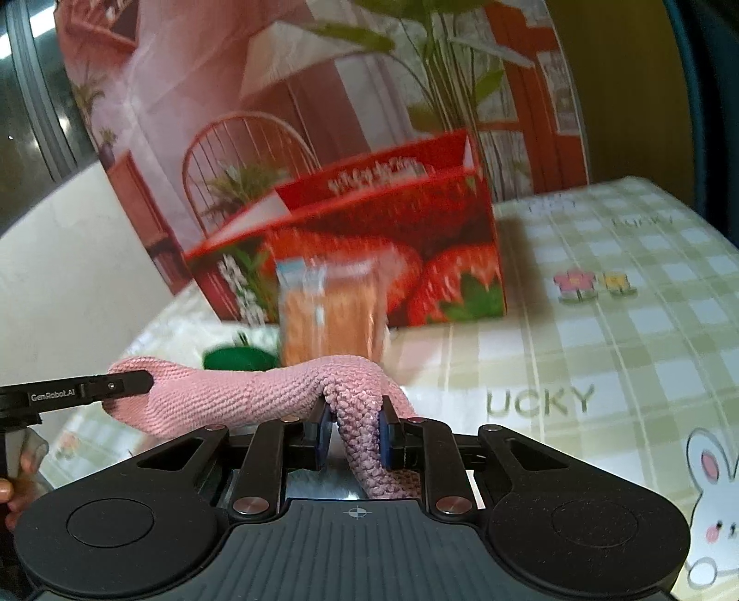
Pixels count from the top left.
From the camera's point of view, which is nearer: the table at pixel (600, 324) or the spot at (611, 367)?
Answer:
The spot at (611, 367).
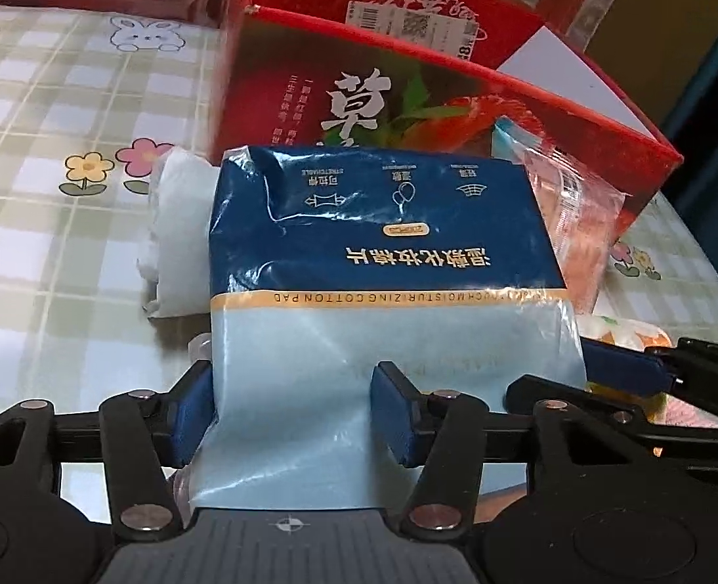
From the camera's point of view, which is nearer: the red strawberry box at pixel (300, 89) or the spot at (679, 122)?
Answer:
The red strawberry box at pixel (300, 89).
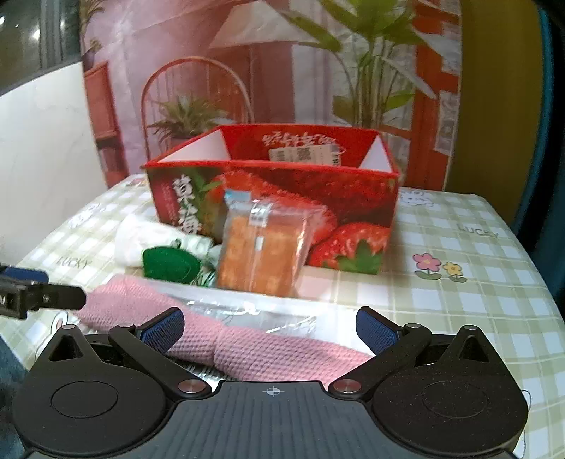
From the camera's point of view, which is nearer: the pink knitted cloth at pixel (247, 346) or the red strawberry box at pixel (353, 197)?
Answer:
The pink knitted cloth.
